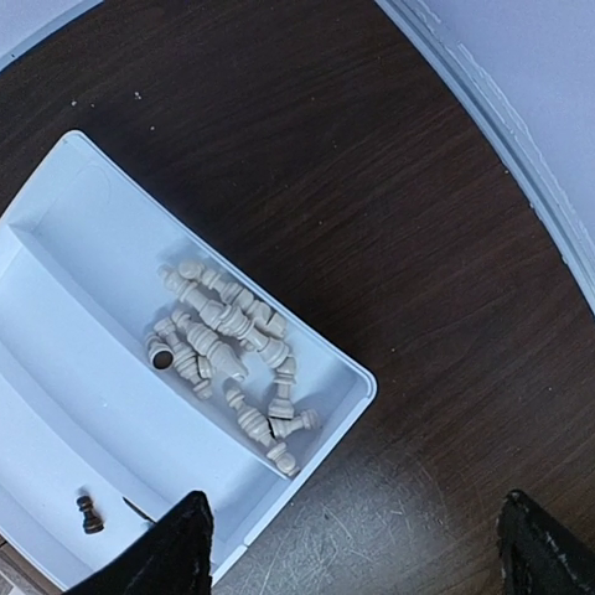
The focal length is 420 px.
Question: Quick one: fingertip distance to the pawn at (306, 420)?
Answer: approximately 17.2 cm

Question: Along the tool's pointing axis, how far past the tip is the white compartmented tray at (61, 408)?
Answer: approximately 13.1 cm

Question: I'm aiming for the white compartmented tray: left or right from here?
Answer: left

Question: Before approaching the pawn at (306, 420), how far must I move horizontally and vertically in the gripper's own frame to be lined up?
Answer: left by 2.9 cm, then down by 9.1 cm

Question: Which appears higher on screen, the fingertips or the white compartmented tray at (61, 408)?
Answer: the white compartmented tray at (61, 408)

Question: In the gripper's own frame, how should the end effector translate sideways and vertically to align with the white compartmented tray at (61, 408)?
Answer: left by 21.0 cm, then down by 8.8 cm

